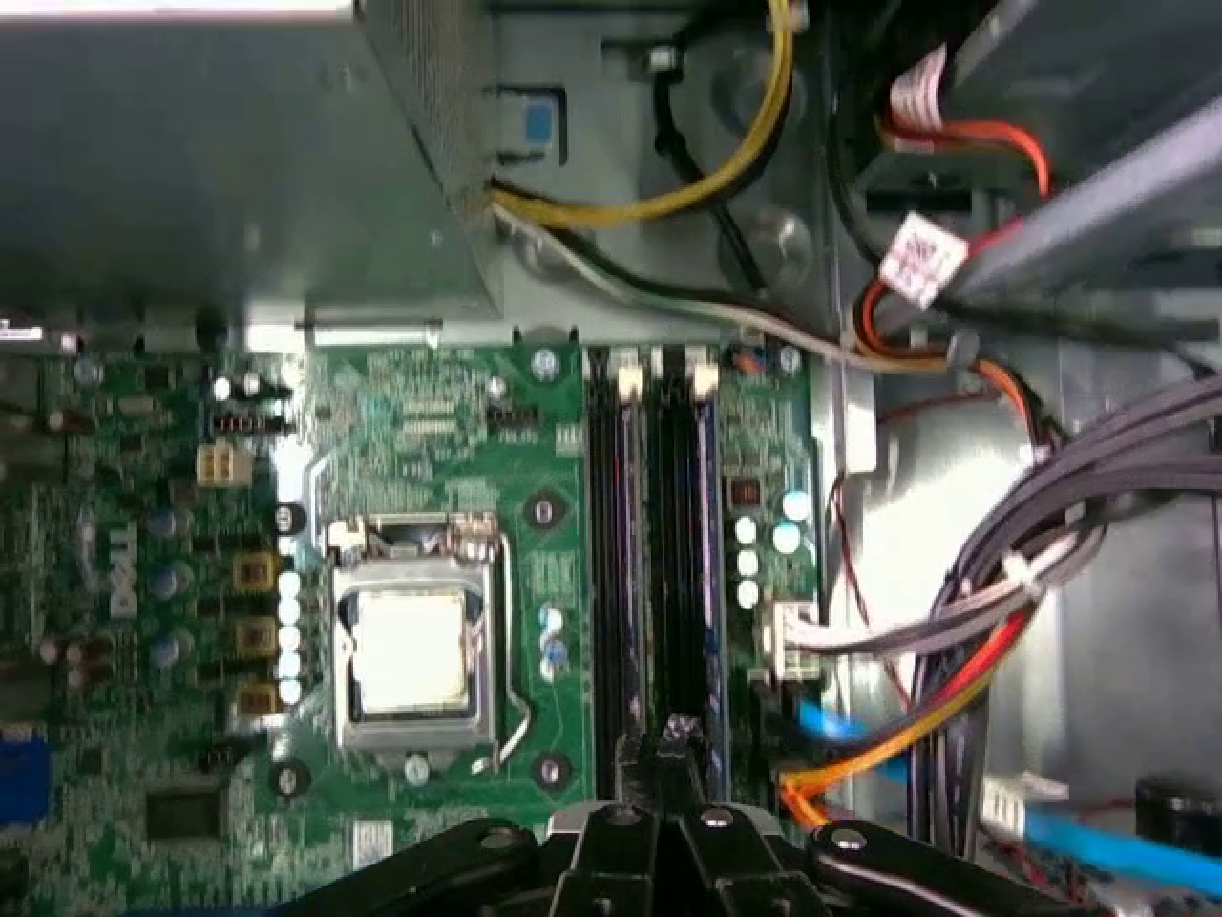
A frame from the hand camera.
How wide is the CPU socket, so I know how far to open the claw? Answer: 4.5 cm.
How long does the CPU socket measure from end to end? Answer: 6.6 cm.
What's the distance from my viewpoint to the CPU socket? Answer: 21.5 cm.
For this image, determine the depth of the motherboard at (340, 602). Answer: 21.3 cm.
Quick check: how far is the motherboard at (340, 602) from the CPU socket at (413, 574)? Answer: 2.2 cm.
